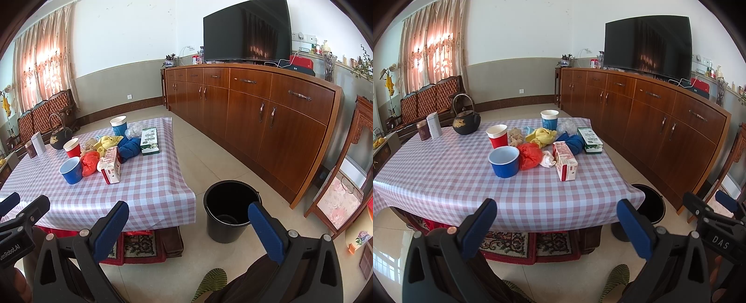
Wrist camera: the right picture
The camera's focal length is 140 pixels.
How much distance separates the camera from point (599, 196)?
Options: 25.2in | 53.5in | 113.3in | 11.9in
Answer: 11.9in
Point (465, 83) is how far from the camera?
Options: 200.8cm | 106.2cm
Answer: 200.8cm
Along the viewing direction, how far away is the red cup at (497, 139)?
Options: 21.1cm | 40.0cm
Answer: 40.0cm
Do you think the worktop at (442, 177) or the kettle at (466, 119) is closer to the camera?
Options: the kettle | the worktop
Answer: the worktop
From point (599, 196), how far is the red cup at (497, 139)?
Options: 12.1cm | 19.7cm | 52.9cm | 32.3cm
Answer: 32.3cm
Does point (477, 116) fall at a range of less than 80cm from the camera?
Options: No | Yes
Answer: Yes
